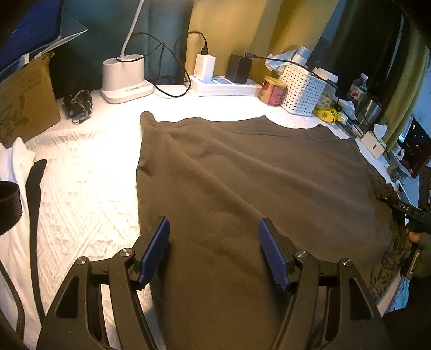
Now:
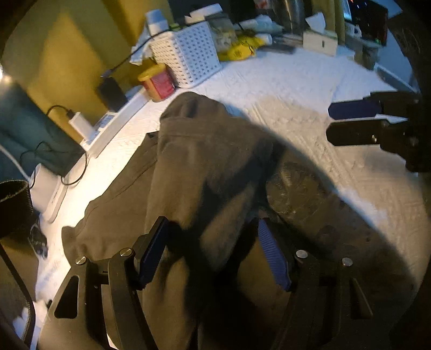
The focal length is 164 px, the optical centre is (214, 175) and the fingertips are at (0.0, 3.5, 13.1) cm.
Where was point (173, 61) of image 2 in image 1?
[294, 88]
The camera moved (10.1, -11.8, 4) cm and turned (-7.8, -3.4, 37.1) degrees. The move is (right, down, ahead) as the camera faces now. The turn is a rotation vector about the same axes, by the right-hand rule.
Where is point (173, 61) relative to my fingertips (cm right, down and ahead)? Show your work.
Match in image 1: (294, 88)
Lens distortion: too large to triangulate
Depth ≈ 22.5 cm
Right of the camera ≈ -7.0 cm
Down from the camera ≈ -19.5 cm
From the fingertips = (right, down, depth) − fingertips = (-7.0, -19.5, 22.5) − (0.0, 3.5, 13.1) = (-7.0, -23.0, 9.4) cm
Between the fingers? no
